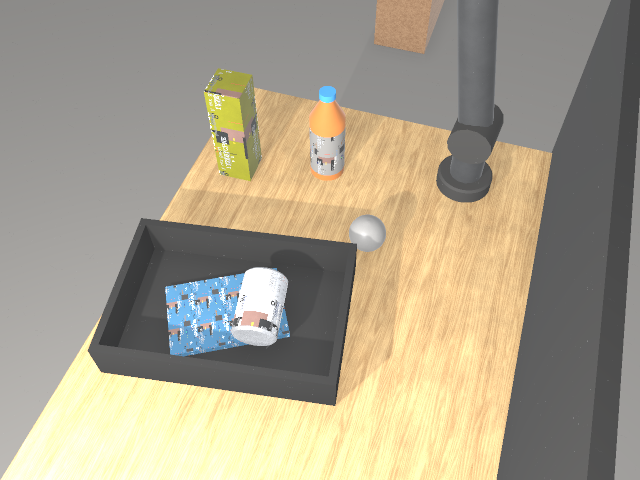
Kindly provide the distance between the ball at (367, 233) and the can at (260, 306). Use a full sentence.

A straight line from the ball at (367, 233) to the can at (260, 306) would be 0.24 m long.

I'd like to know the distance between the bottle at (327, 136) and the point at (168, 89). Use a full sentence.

The 3D distance between the bottle at (327, 136) and the point at (168, 89) comes to 1.83 m.

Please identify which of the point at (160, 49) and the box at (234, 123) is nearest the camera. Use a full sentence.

Between the box at (234, 123) and the point at (160, 49), the nearer to the camera turns out to be the box at (234, 123).

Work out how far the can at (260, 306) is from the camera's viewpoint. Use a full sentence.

The can at (260, 306) lies at roughly 1.03 m from the camera.

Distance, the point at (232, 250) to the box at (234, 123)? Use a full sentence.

The distance separating the point at (232, 250) and the box at (234, 123) is roughly 0.23 m.

